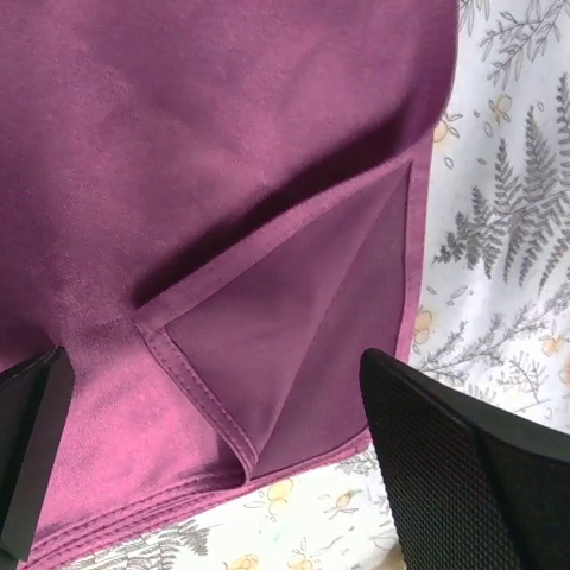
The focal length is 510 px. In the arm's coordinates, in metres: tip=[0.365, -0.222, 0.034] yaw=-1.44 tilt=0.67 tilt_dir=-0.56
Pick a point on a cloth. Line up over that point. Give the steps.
Cloth: at (107, 178)
Going straight down, the gripper lands at: (187, 333)
Error right in the picture ≈ -0.021 m
Error up in the picture ≈ 0.050 m
Picture right, in the arm's axes = (cos(yaw), sin(yaw)) = (cos(-1.44), sin(-1.44)) = (0.130, -0.991)
Picture up, in the arm's axes = (-sin(yaw), cos(yaw)) = (0.991, 0.130)
Move = error right × picture right + error up × picture up = -0.021 × (0.130, -0.991) + 0.050 × (0.991, 0.130) = (0.047, 0.027) m
Target = tip + move = (0.365, -0.222) + (0.047, 0.027) = (0.412, -0.195) m
Length of the move = √(0.047² + 0.027²) = 0.054 m
Lined up before moving (within 0.02 m)? 0.054 ≥ 0.02, so no
